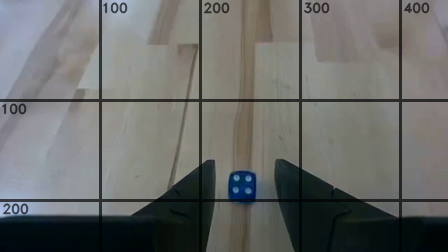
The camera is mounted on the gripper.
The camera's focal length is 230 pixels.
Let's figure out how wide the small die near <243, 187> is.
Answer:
about 1.4cm
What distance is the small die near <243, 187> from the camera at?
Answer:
about 11.6cm
